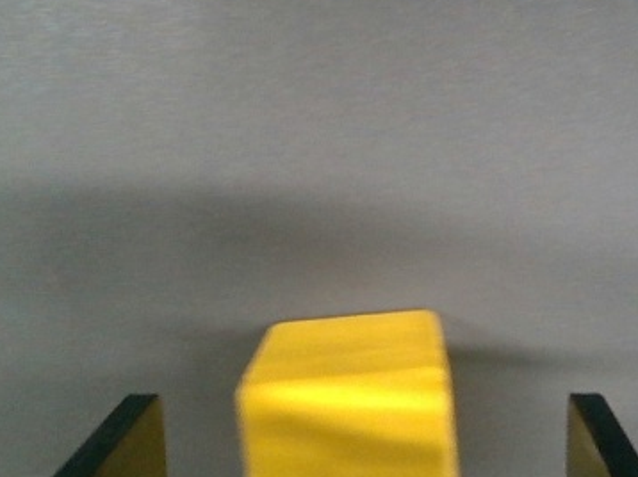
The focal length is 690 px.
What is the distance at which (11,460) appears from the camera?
230mm

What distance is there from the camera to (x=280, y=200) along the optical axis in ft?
0.681

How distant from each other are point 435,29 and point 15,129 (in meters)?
0.127

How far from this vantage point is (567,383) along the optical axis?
0.211 meters

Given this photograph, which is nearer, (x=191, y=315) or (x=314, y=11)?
(x=314, y=11)

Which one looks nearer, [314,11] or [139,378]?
[314,11]

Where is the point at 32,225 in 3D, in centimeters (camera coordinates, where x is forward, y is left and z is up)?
(21.5, 8.4, 0.5)

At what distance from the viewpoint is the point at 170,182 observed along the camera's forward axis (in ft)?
0.687

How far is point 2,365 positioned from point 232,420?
7.1 centimetres

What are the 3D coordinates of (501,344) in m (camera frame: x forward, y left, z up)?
(0.211, -0.056, -0.032)

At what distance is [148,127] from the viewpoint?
0.678ft

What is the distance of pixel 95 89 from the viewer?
0.206 meters

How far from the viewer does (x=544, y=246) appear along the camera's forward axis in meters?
0.204

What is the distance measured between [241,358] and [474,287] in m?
0.074

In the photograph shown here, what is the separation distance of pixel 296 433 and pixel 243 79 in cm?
10.0

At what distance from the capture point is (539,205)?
0.202 m

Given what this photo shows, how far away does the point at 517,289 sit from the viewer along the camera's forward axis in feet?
0.679

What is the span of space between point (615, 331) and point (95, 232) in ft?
0.527

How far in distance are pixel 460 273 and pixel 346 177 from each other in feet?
0.148

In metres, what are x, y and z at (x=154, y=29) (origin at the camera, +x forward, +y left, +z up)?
(0.201, 0.047, 0.061)
